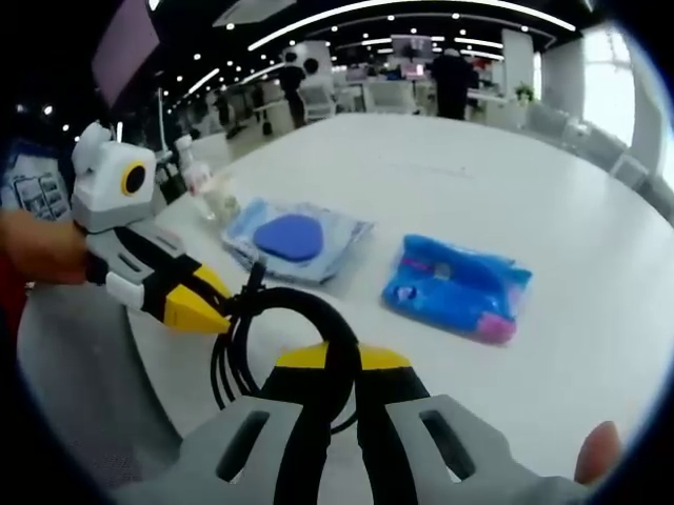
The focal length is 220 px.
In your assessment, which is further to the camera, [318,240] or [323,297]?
[318,240]

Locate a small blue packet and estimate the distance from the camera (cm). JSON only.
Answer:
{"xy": [458, 286], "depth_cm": 18.3}

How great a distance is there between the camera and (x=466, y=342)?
161mm

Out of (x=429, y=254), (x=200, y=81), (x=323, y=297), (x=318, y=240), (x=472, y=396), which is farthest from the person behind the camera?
(x=200, y=81)

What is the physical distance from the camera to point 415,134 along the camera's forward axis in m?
0.614

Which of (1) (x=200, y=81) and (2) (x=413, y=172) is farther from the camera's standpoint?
(1) (x=200, y=81)

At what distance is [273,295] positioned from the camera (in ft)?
0.483

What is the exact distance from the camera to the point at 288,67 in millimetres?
2579

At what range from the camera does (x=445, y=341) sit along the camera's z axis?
0.166 meters

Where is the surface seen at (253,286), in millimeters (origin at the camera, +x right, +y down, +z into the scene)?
(-64, 28, 151)

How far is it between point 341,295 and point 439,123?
831mm

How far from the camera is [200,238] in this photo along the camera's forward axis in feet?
1.153

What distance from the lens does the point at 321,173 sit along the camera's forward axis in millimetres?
457

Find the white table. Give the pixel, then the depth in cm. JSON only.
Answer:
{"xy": [442, 168], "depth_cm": 40.3}

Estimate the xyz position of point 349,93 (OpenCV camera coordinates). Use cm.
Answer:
(12.2, -255.0, 303.0)

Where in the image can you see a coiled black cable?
(269,326)

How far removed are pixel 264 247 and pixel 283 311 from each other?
104 mm

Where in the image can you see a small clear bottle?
(197, 177)

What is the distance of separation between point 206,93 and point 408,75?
4096 millimetres

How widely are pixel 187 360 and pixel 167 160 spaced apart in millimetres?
703

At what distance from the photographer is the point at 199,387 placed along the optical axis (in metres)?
0.155
